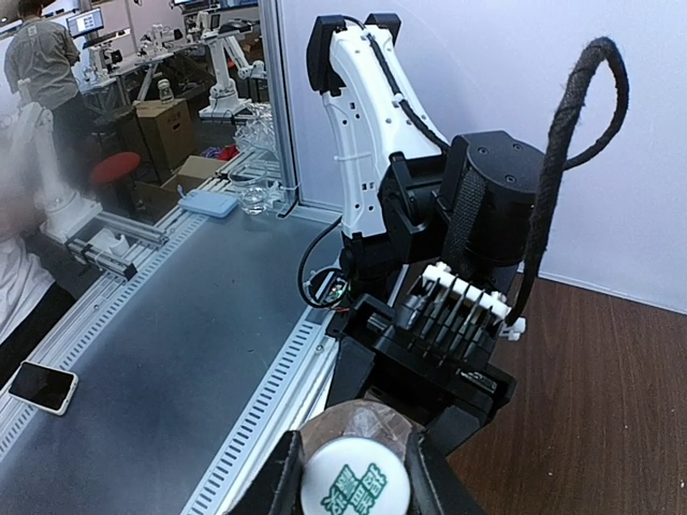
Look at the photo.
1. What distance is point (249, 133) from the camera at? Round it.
It's roughly 101 cm from the lens.
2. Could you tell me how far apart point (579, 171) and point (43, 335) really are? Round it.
Approximately 106 cm.
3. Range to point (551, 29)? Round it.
It's 40 cm away.
